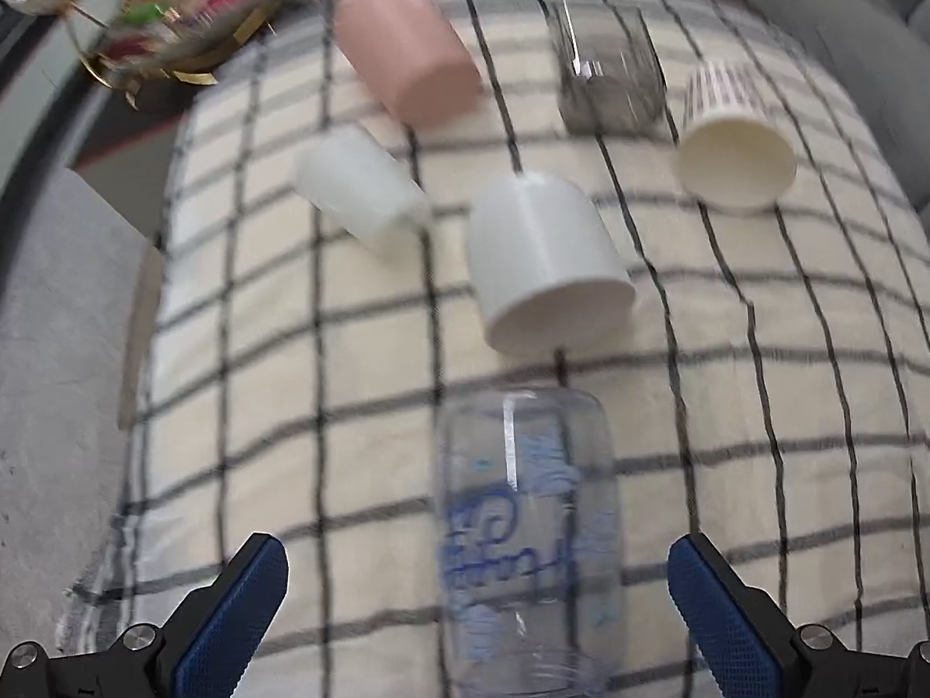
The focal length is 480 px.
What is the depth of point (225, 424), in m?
0.226
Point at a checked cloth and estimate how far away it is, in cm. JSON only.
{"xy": [794, 421], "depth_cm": 21.6}
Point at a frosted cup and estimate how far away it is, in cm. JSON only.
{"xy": [359, 192], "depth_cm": 21.2}
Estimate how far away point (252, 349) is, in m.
0.235
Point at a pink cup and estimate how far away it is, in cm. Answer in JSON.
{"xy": [406, 53], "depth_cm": 21.7}
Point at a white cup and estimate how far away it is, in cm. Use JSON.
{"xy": [546, 266], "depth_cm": 17.1}
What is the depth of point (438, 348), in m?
0.232
